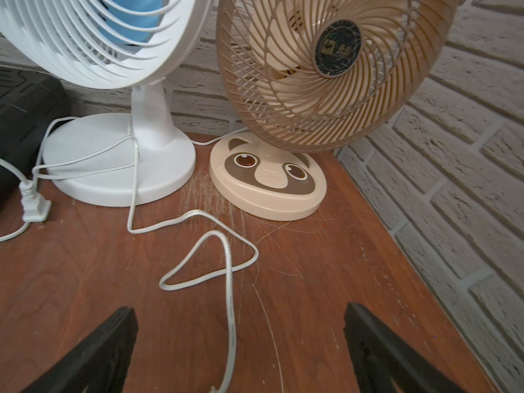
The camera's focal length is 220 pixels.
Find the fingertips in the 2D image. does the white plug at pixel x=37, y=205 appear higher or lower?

higher

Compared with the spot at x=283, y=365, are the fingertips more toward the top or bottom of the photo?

top

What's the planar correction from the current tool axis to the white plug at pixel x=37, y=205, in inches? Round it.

9 inches left, then 1 inch down

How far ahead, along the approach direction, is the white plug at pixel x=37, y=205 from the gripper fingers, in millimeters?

141 millimeters

